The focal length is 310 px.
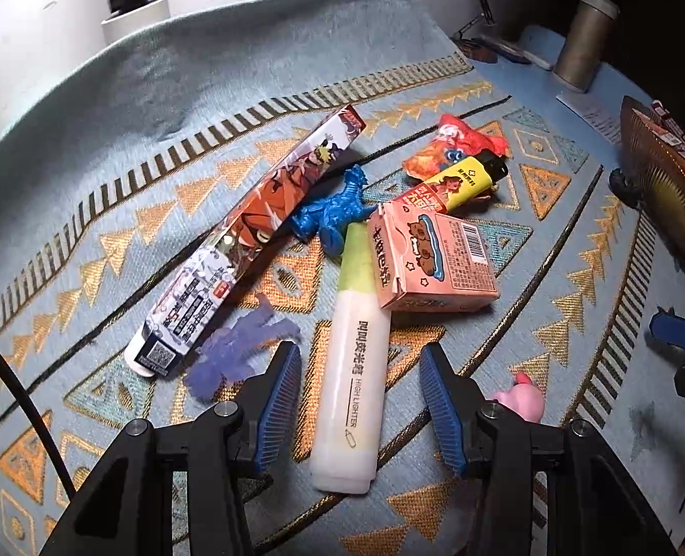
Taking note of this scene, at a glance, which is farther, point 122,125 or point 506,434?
point 122,125

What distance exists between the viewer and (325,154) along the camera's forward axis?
0.15 m

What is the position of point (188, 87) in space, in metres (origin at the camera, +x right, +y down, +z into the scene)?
(-0.102, -0.122, 0.157)

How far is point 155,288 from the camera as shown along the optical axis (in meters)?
0.13

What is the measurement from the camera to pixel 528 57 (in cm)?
37.5

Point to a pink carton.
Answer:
(432, 261)

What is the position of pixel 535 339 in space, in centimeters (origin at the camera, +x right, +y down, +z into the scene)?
(9.6, 3.1, 13.3)

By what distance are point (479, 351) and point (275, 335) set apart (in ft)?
0.29

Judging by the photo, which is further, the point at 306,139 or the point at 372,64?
the point at 372,64

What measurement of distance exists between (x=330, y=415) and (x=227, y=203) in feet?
0.35

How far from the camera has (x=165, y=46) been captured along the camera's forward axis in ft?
0.40

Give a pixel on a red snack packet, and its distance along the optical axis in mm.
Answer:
[455, 146], 171 mm

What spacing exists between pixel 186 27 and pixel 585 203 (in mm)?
307

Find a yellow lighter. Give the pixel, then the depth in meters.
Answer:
(455, 185), 0.152 meters

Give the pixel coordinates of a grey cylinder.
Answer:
(583, 50)

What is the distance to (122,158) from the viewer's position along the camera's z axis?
0.505ft

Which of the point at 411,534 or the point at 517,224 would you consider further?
the point at 517,224

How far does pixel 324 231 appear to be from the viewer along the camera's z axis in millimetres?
133

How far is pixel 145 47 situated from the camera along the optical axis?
0.11m

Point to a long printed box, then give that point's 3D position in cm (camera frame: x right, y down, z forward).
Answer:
(254, 241), at (-3.8, -1.6, 13.0)

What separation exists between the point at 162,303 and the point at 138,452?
0.221 feet

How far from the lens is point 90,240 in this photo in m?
0.13

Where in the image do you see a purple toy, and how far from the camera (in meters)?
(239, 348), 0.119 meters
